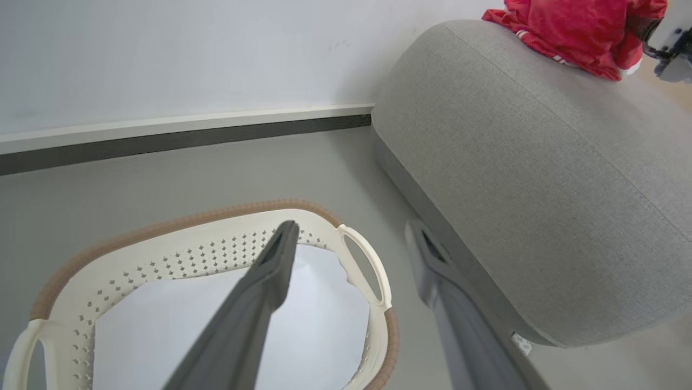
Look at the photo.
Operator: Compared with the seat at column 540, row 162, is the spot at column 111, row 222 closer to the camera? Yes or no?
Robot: no
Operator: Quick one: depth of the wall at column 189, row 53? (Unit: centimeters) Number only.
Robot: 39.6
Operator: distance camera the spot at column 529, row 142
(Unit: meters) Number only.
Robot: 0.346
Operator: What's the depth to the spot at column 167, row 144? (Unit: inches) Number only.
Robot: 19.2
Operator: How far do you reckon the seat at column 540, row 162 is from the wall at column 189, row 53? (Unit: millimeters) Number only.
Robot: 529
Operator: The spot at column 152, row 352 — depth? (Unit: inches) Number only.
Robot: 10.2
